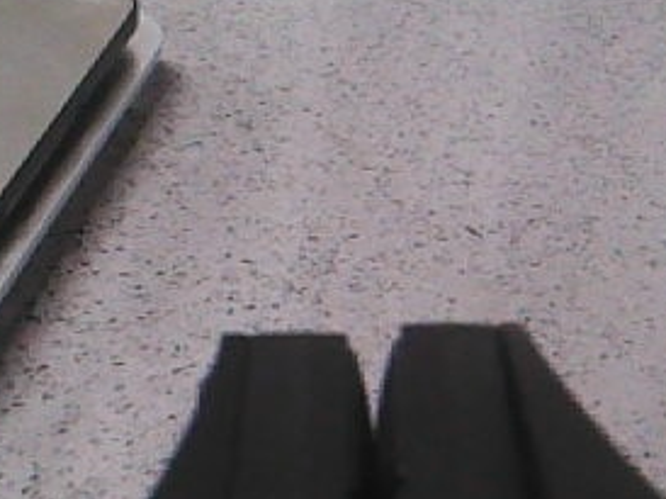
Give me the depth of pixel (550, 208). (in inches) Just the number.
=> 15.2
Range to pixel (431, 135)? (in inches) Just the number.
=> 16.2
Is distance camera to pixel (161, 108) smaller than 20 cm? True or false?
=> False.
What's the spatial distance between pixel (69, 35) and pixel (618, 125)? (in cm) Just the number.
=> 19.6
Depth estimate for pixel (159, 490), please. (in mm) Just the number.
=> 88
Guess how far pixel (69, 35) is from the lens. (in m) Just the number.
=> 0.363
